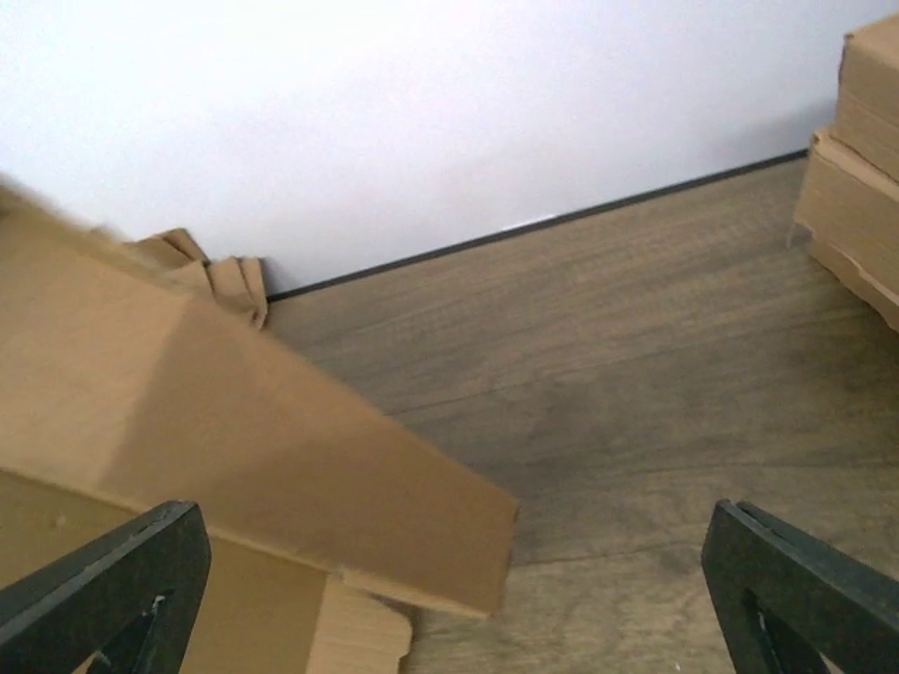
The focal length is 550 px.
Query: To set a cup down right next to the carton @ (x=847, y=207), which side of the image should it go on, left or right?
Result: right
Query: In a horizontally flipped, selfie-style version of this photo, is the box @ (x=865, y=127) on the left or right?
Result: left
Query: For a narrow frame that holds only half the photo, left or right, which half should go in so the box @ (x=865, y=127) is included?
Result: right
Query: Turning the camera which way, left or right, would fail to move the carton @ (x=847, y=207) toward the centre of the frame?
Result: left
